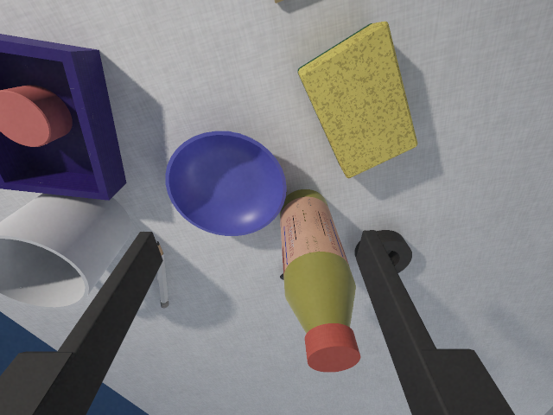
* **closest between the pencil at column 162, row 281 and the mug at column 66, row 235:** the mug
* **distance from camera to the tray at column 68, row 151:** 0.221 m
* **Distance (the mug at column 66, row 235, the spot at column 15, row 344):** 0.475 m
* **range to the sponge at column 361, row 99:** 0.179 m
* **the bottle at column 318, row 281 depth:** 0.160 m
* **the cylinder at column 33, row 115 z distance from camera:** 0.179 m
